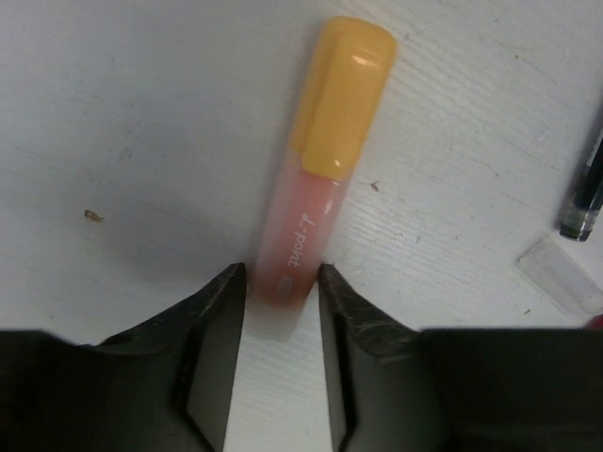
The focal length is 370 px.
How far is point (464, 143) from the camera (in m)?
0.128
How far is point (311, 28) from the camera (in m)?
0.111
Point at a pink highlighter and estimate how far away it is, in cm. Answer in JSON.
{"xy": [354, 54], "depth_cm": 10.1}
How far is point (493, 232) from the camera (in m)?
0.144
